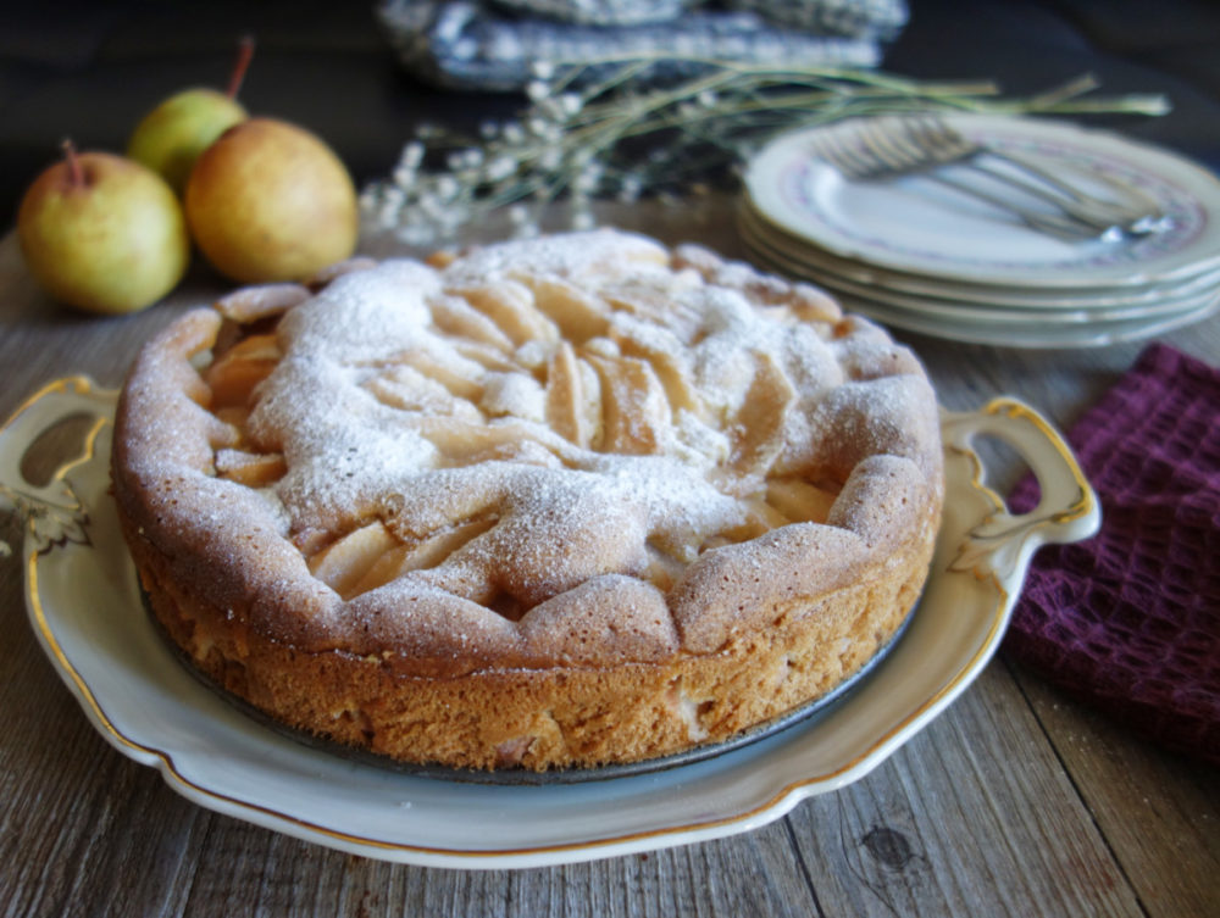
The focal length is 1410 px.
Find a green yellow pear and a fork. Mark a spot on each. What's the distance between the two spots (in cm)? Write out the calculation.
Green yellow pear: at (271, 202), depth ≈ 59.4 cm
Fork: at (937, 153), depth ≈ 64.7 cm
Offset across the image ≈ 29.5 cm
Depth offset = 64.7 − 59.4 = 5.3 cm
Distance = √(offset across the image² + depth offset²) = √(29.5² + 5.3²) = 30.0 cm
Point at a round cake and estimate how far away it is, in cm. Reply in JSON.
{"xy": [527, 498], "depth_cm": 39.6}
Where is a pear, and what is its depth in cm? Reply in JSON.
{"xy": [103, 233], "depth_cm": 57.7}
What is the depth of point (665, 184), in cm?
72.5
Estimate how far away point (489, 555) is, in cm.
38.6
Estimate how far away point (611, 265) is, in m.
0.493
